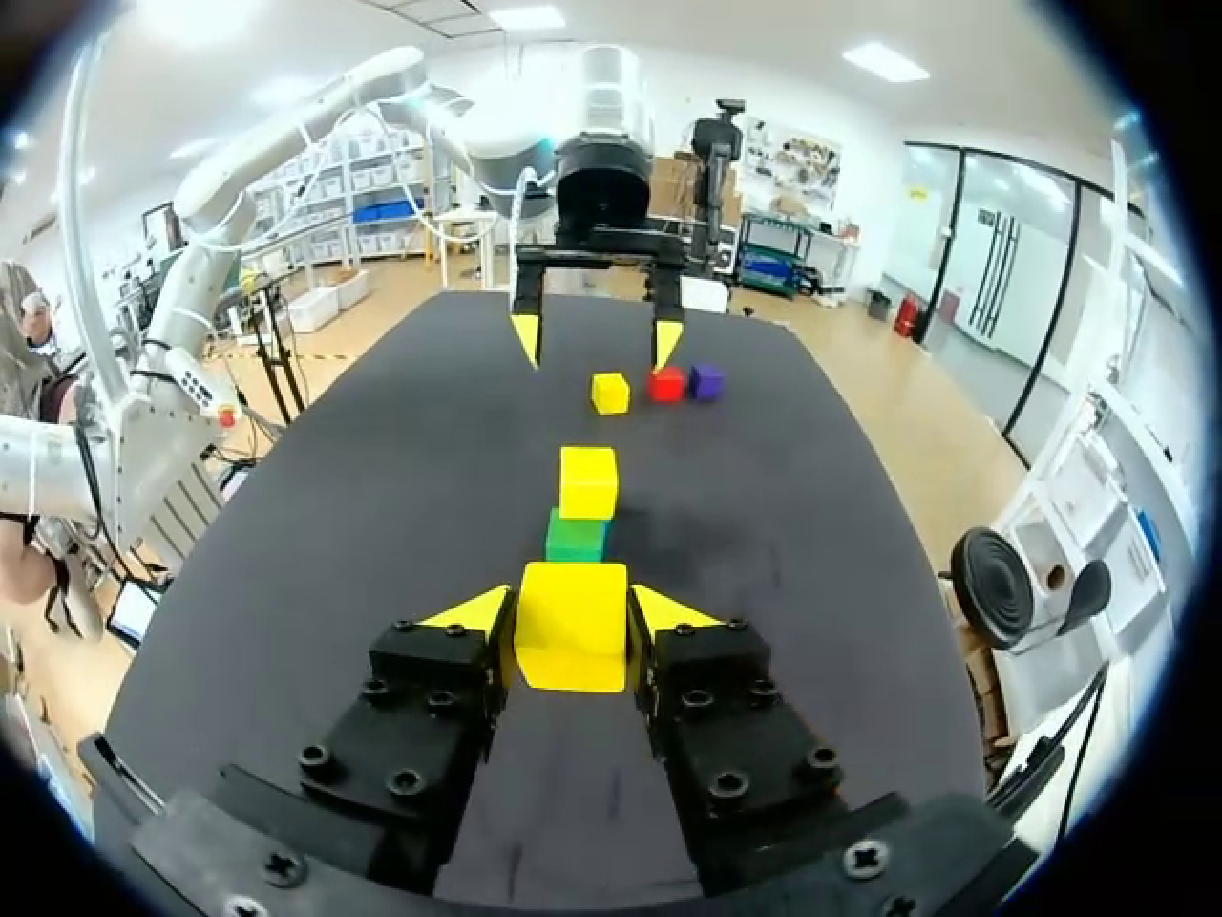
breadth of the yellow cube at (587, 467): 3.1 cm
